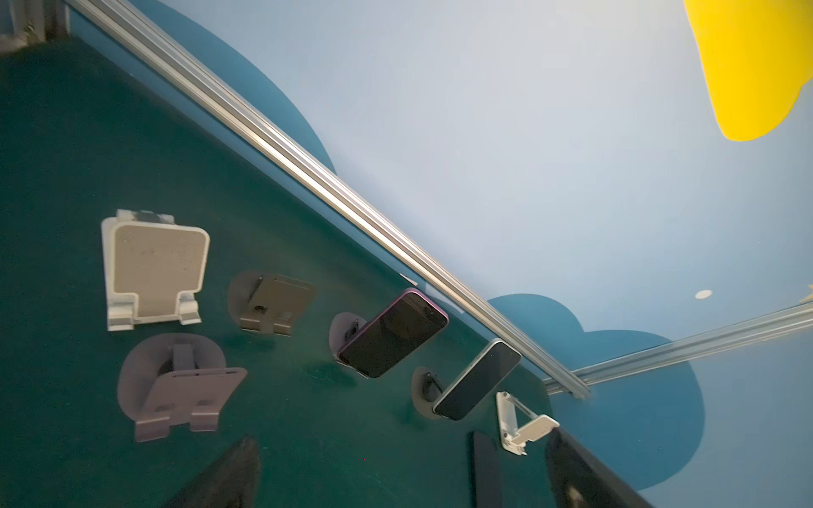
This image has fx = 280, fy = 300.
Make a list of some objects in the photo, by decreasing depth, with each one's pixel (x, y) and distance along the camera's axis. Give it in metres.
white phone stand: [514, 439]; 0.563 m
black rectangular object: [487, 478]; 0.496 m
gray phone stand: [426, 387]; 0.489 m
smartphone: [494, 363]; 0.412 m
smartphone: [412, 319]; 0.335 m
white phone stand: [154, 266]; 0.247 m
gray phone stand: [168, 380]; 0.198 m

